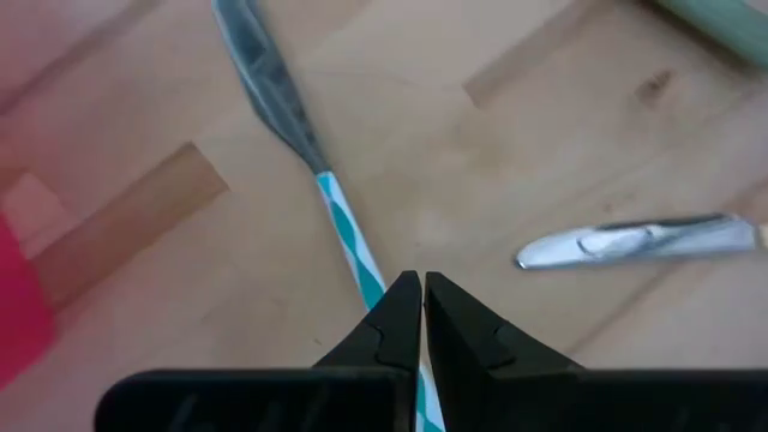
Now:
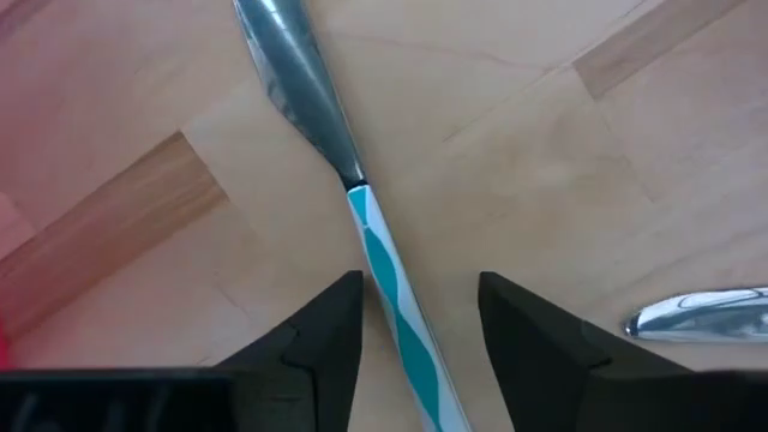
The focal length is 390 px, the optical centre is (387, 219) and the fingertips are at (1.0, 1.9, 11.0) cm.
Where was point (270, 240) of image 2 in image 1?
[261, 217]
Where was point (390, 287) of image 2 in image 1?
[350, 241]
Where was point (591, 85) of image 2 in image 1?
[476, 99]
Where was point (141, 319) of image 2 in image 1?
[161, 287]
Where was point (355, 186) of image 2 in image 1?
[321, 172]
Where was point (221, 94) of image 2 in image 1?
[221, 114]
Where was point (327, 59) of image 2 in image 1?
[297, 87]
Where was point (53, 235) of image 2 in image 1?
[91, 224]
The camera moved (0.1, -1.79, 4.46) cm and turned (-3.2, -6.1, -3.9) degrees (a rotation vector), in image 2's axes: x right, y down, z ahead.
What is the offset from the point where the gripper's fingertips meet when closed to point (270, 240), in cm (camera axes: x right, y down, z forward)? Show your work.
Same point in image 1: (261, 217)
Lens distortion: small
With the camera's turn undone = (261, 217) rotated by (3.2, 6.1, 3.9) degrees = (306, 189)
Disparity in y = 189 - 240 = -51 px
Pixels from centre = 189 - 219 = -30 px
Depth = (focal length × move down - pixels from centre × move ahead) / disparity = (390 × (-1.79) - (-30) × 4.46) / (-51) = (-698.1 - (-133.8)) / (-51) = -564.3 / (-51) = 11.1 cm
Right of the camera = (x - centre x) × depth / focal length = (270 - 387) × 11.1 / 390 = -3.3 cm
Down from the camera = (y - centre y) × depth / focal length = (240 - 219) × 11.1 / 390 = 0.6 cm
From the fingertips = (right, down, depth) - fingertips = (-3.3, 0.6, 11.1) - (1.0, 1.9, 11.0) = (-4.3, -1.3, 0.1) cm
Would closing now pinch that exact spot? maybe
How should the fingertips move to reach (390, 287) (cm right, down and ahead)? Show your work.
Same point in image 1: (350, 241)
Lens distortion: small
With the camera's turn undone = (350, 241) rotated by (3.2, 6.1, 3.9) degrees = (391, 218)
Disparity in y = 218 - 287 = -69 px
Pixels from centre = 218 - 219 = -1 px
Depth = (focal length × move down - pixels from centre × move ahead) / disparity = (390 × (-1.79) - (-1) × 4.46) / (-69) = (-698.1 - (-4.46)) / (-69) = -693.64 / (-69) = 10.1 cm
Right of the camera = (x - centre x) × depth / focal length = (390 - 387) × 10.1 / 390 = 0.1 cm
Down from the camera = (y - centre y) × depth / focal length = (287 - 219) × 10.1 / 390 = 1.8 cm
From the fingertips = (right, down, depth) - fingertips = (0.1, 1.8, 10.1) - (1.0, 1.9, 11.0) = (-0.9, -0.1, -0.9) cm
Would closing now pinch that exact spot? yes
